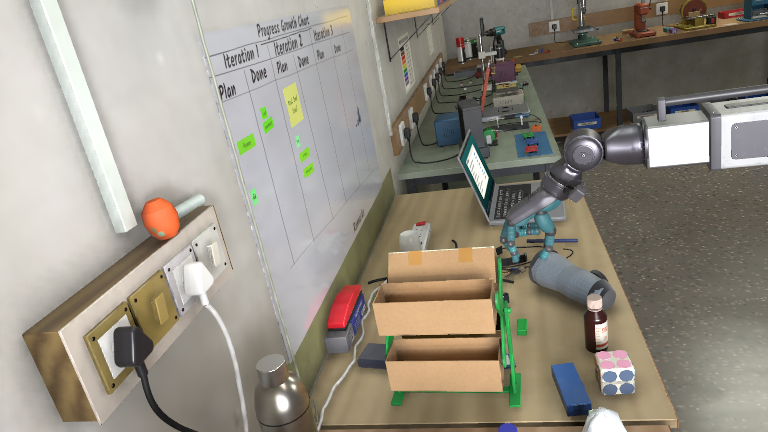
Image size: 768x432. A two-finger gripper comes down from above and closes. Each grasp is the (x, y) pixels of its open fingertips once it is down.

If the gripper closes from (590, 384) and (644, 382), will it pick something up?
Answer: Yes

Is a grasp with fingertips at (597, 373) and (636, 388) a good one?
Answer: No

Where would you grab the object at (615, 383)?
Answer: [[591, 376], [637, 373]]

